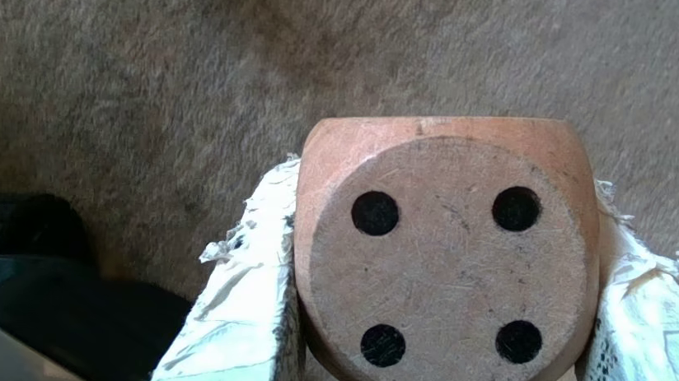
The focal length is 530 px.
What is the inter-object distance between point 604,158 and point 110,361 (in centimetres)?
42.9

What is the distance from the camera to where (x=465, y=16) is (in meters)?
0.453

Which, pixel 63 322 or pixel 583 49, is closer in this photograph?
pixel 63 322

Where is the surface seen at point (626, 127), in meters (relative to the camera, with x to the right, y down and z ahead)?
(0.263, -0.058, 0.464)

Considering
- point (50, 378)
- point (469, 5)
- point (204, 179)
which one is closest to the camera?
point (50, 378)

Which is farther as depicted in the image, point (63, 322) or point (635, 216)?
point (635, 216)

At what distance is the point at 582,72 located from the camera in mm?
456

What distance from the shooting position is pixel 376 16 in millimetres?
460

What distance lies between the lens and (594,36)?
0.447 metres

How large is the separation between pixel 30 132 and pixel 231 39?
211 millimetres

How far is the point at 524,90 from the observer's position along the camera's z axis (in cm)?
46.4

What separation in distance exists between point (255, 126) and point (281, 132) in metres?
0.025

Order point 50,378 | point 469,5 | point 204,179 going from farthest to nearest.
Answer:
point 204,179 > point 469,5 > point 50,378

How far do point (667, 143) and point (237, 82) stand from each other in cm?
39.7

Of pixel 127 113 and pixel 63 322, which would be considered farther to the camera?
pixel 127 113

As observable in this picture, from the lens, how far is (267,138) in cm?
49.6

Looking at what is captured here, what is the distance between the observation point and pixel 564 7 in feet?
1.455

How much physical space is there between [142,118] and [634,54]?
44.3 centimetres

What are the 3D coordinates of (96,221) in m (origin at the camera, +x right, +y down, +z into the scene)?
(-0.234, 0.031, 0.534)

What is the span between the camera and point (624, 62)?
1.477ft

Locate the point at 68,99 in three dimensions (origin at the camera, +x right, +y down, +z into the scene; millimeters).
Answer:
(-243, -82, 505)

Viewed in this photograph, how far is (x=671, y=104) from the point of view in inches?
17.93

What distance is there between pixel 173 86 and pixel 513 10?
30.6 centimetres
